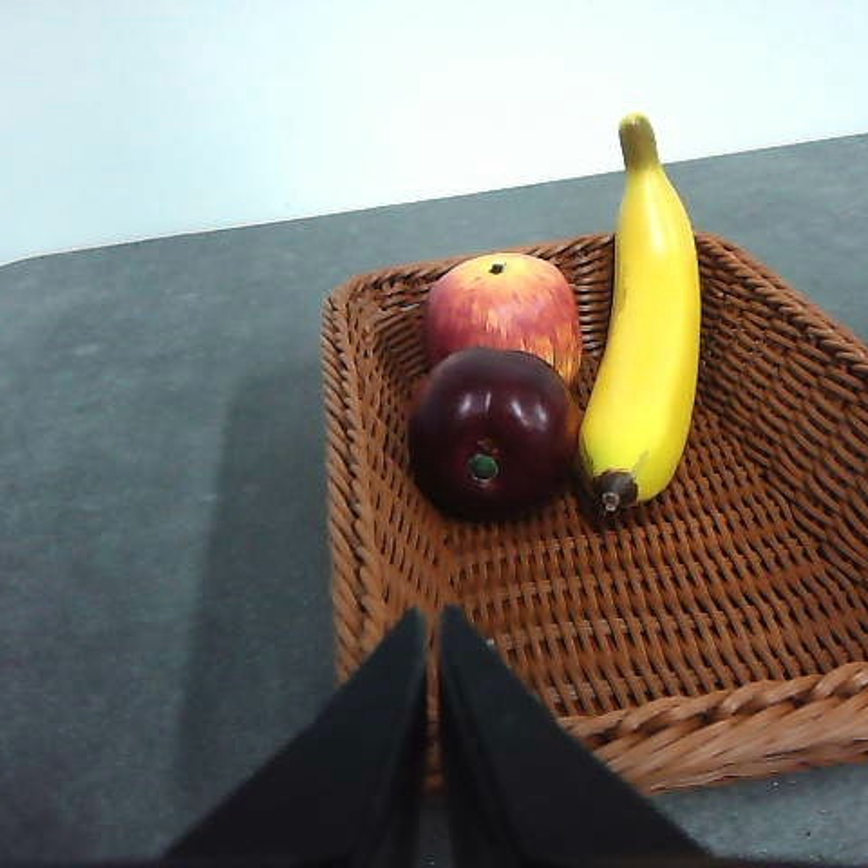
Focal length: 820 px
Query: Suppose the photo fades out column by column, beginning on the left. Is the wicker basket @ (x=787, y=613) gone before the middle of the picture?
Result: No.
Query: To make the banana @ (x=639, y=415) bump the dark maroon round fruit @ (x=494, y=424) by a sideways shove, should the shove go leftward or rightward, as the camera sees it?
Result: Leftward.
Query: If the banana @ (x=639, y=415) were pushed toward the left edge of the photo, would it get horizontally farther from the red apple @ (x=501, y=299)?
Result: No.
